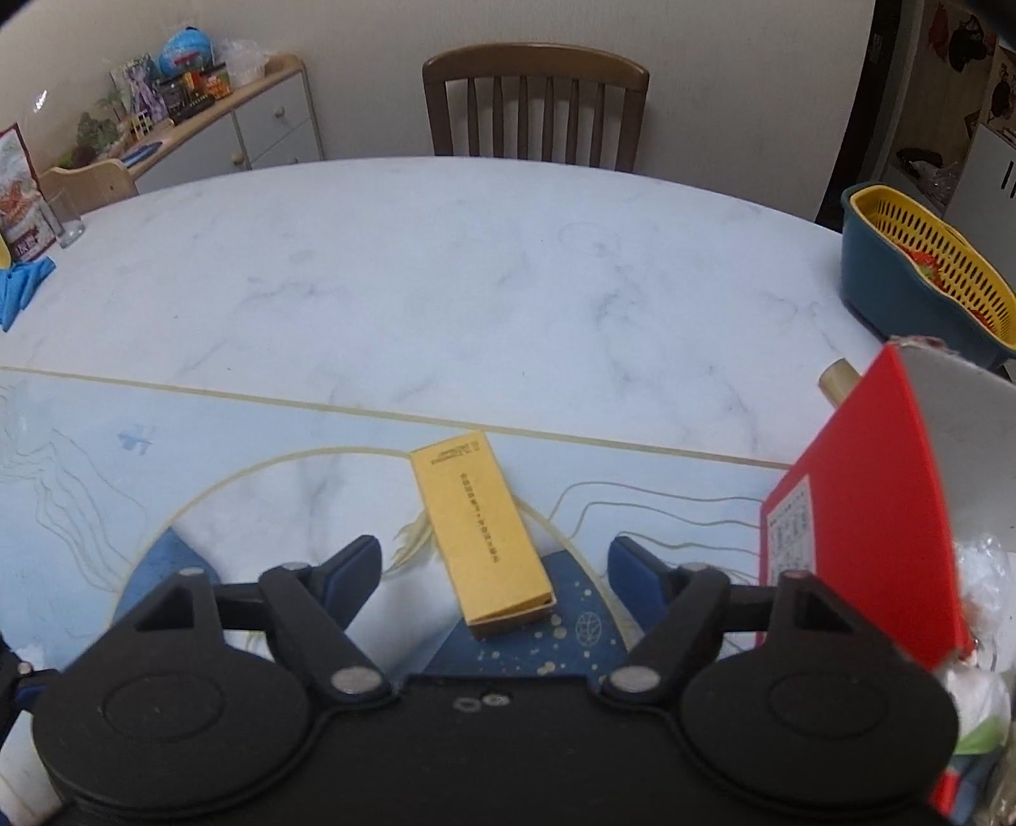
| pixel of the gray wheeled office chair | can't see any gray wheeled office chair |
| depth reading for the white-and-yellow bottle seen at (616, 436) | no white-and-yellow bottle visible |
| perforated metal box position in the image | not in view |
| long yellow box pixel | (481, 532) |
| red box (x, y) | (870, 521) |
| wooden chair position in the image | (536, 60) |
